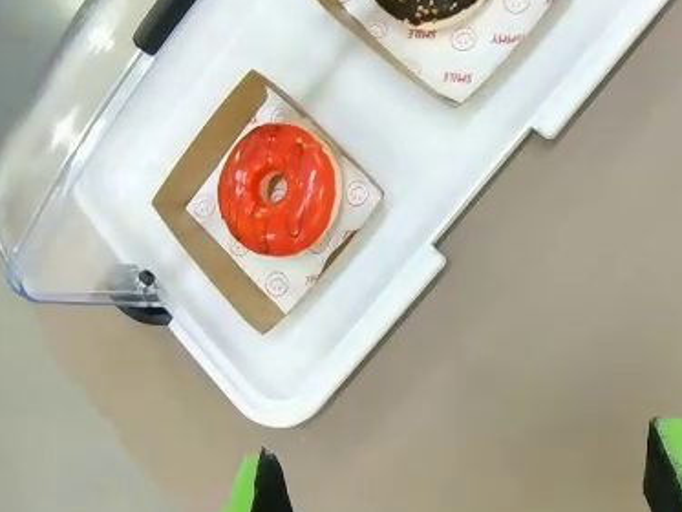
- point-to-point distance the spot at (234, 333)–the red donut @ (277, 187): 4 in
- the red donut @ (277, 187) depth value: 18 in
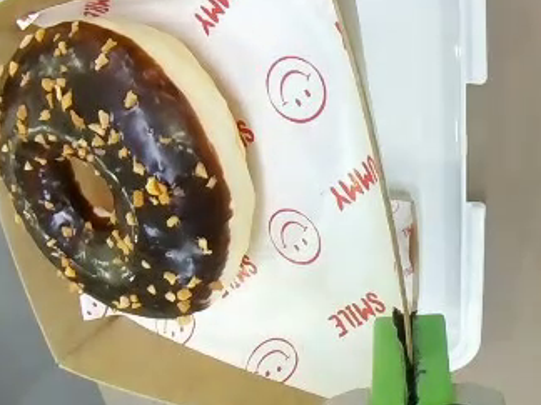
- point-to-point distance the spot at (318, 39)–the donut @ (117, 170): 2 in
- the donut @ (117, 170) depth value: 6 in
